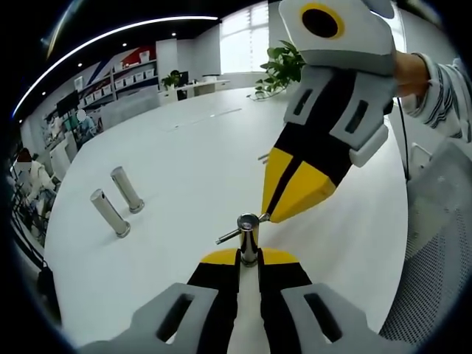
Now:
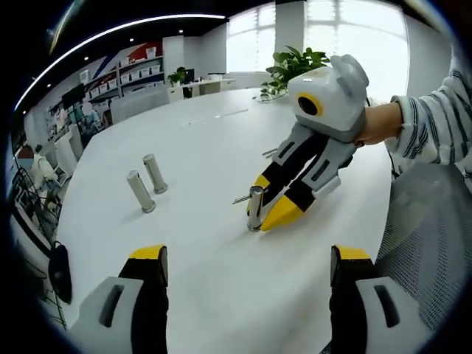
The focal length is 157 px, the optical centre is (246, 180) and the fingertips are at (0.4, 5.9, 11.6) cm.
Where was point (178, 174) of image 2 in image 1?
[160, 186]
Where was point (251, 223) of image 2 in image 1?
[245, 259]
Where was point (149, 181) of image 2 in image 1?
[121, 199]
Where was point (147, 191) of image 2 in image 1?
[117, 212]
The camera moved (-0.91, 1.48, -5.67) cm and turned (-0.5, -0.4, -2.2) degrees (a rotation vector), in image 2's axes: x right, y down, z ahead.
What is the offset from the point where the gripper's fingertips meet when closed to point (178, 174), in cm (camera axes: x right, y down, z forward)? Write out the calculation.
In image 1: (160, 186)
Lens distortion: too large to triangulate
Depth ≈ 27.2 cm
Right of the camera ≈ -12.5 cm
Down from the camera ≈ -1.1 cm
From the fingertips = (right, down, depth) - fingertips = (-12.5, -1.1, 27.2) - (0.4, 5.9, 11.6) = (-12.9, -7.0, 15.6) cm
Between the fingers? no
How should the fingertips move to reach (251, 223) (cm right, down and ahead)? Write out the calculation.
In image 1: (245, 259)
Lens distortion: too large to triangulate
Depth ≈ 18.1 cm
Right of the camera ≈ 0.6 cm
Down from the camera ≈ 5.2 cm
From the fingertips = (right, down, depth) - fingertips = (0.6, 5.2, 18.1) - (0.4, 5.9, 11.6) = (0.2, -0.7, 6.5) cm
Between the fingers? no
